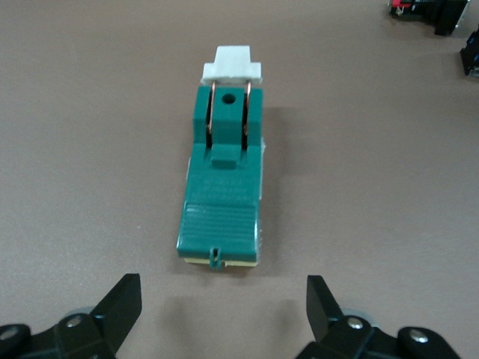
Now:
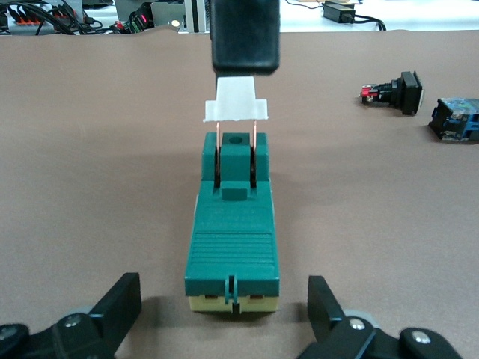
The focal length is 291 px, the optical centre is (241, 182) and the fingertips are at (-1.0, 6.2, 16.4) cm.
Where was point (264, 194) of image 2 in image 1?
[254, 161]
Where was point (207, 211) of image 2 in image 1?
[198, 180]
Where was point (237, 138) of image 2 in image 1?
[230, 96]
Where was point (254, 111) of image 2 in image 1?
[248, 71]
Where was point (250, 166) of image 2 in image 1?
[242, 128]
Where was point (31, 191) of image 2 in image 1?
[33, 133]
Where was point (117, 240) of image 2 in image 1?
[119, 192]
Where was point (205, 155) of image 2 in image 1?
[197, 119]
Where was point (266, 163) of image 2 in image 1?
[257, 128]
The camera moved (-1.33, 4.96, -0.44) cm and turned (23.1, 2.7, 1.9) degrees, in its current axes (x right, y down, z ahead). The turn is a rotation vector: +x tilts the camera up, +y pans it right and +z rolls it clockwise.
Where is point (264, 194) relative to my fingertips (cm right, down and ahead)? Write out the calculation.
Same point in image 1: (254, 161)
Lens distortion: small
Corrected for the turn = (254, 161) rotated by (-23.1, -2.7, -1.9) degrees = (242, 282)
Parallax in y = 282 - 194 = 88 px
Pixels from centre = 282 - 182 = 100 px
Depth = (focal length * move down - pixels from centre * move ahead) / parallax = (291 * 4.96 - 100 * (-0.44)) / 88 = (1443.36 - (-44)) / 88 = 1487.36 / 88 = 16.9 cm
Right of the camera = (x - centre x) * depth / focal length = (264 - 241) * 16.9 / 291 = 1.3 cm
Down from the camera = (y - centre y) * depth / focal length = (194 - 182) * 16.9 / 291 = 0.7 cm
From the fingertips = (right, down, depth) - fingertips = (1.3, 0.7, 16.9) - (-1.0, 6.2, 16.4) = (2.3, -5.5, 0.5) cm
Would the fingertips close on that exact spot? no
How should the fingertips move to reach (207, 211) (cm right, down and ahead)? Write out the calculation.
Same point in image 1: (198, 180)
Lens distortion: small
Corrected for the turn = (198, 180) rotated by (-23.1, -2.7, -1.9) degrees = (181, 306)
Parallax in y = 306 - 211 = 95 px
Pixels from centre = 306 - 182 = 124 px
Depth = (focal length * move down - pixels from centre * move ahead) / parallax = (291 * 4.96 - 124 * (-0.44)) / 95 = (1443.36 - (-54.56)) / 95 = 1497.92 / 95 = 15.8 cm
Right of the camera = (x - centre x) * depth / focal length = (207 - 241) * 15.8 / 291 = -1.8 cm
Down from the camera = (y - centre y) * depth / focal length = (211 - 182) * 15.8 / 291 = 1.6 cm
From the fingertips = (right, down, depth) - fingertips = (-1.8, 1.6, 15.8) - (-1.0, 6.2, 16.4) = (-0.8, -4.6, -0.6) cm
Would the fingertips close on that exact spot? no
